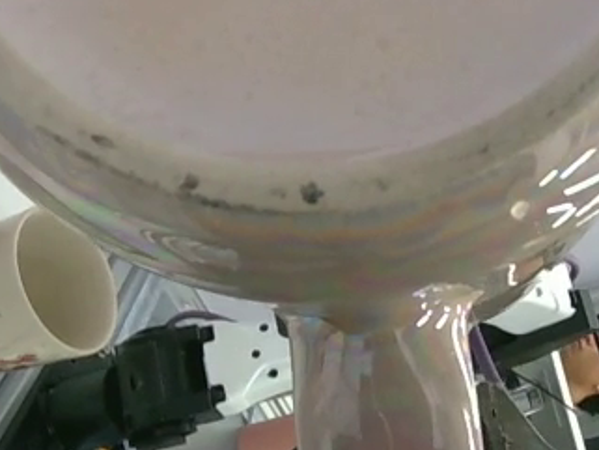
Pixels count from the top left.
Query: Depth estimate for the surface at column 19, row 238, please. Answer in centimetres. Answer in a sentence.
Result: The z-distance from the camera to the surface at column 19, row 238 is 46.3 centimetres.
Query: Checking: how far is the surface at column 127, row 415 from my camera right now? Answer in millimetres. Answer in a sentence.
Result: The distance between the lens and the surface at column 127, row 415 is 564 millimetres.
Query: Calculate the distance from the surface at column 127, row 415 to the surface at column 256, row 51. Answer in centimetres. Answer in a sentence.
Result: The Euclidean distance from the surface at column 127, row 415 to the surface at column 256, row 51 measures 53.0 centimetres.
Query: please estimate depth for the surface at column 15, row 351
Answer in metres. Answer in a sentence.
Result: From the viewpoint of this photo, the surface at column 15, row 351 is 0.437 metres away.
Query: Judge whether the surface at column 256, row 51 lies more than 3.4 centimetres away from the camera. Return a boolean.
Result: True
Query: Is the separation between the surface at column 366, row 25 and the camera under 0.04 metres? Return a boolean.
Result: False
